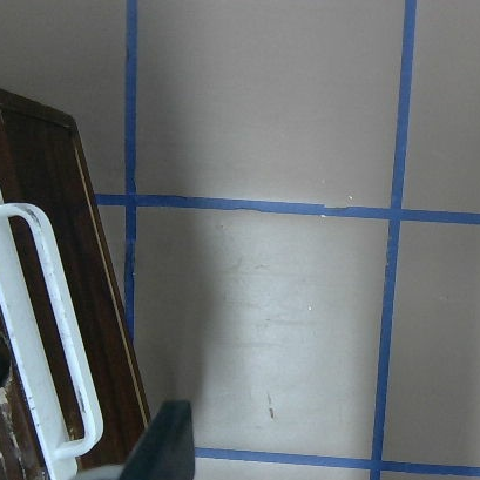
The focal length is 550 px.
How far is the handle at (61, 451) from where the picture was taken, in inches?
Roughly 13.9 in from the viewpoint.
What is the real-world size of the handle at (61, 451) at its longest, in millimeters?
165 mm.
